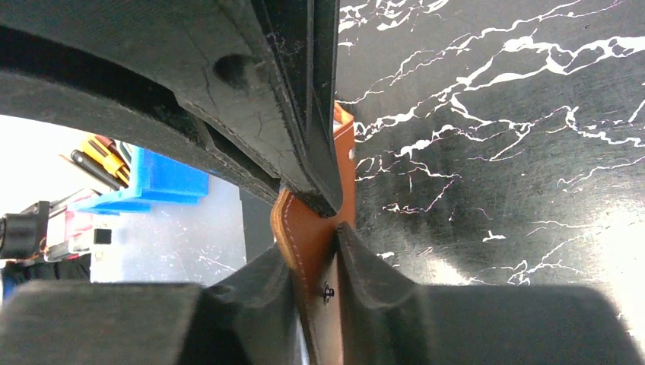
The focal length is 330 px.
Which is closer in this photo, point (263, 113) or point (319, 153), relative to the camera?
point (263, 113)

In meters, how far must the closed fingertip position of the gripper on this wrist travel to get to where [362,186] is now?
0.194

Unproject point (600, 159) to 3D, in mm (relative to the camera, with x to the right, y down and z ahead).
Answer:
(196, -19, 230)

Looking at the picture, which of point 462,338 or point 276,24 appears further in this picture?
point 276,24

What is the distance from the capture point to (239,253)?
42.6cm

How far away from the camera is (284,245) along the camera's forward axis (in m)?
0.097

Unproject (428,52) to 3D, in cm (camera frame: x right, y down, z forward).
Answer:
(10.1, -12.7, 31.4)

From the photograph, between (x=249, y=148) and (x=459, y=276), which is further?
(x=459, y=276)

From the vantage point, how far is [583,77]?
242 mm

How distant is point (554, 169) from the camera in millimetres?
245

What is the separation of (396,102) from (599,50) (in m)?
0.157

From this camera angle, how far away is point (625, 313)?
0.104ft

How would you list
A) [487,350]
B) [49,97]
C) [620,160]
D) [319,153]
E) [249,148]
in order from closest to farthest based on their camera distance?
[487,350] → [49,97] → [249,148] → [319,153] → [620,160]

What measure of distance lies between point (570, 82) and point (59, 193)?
0.983 metres

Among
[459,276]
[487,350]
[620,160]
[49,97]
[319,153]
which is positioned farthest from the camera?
[459,276]

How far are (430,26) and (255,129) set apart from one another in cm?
30.9

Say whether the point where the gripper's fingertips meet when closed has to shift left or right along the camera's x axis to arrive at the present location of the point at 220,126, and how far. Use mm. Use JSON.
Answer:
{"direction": "left", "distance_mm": 19}

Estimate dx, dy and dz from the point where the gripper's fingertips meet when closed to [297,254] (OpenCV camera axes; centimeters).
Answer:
(-0.6, 0.2, -4.9)

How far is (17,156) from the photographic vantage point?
3.143 feet

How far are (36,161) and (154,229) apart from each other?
60.9 cm

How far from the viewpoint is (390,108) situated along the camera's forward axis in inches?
13.01

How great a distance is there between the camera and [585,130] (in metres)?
0.237

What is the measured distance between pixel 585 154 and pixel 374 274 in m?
0.236

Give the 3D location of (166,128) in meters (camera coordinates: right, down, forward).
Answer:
(-0.032, -0.012, 0.067)

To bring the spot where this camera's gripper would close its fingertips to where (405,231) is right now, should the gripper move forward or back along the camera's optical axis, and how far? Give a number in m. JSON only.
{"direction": "forward", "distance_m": 0.155}

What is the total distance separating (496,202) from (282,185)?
0.743 feet

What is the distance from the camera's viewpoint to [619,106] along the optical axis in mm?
228
